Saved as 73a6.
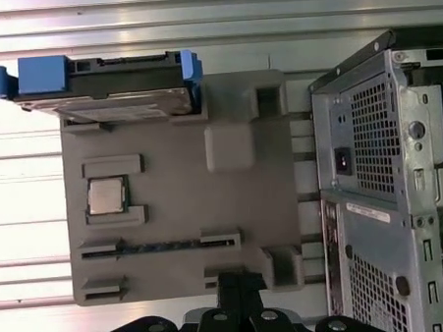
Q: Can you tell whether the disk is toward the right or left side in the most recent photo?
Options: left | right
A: left
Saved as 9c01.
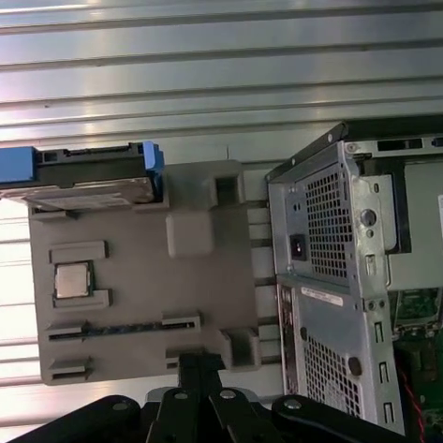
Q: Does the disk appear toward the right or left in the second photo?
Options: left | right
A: left
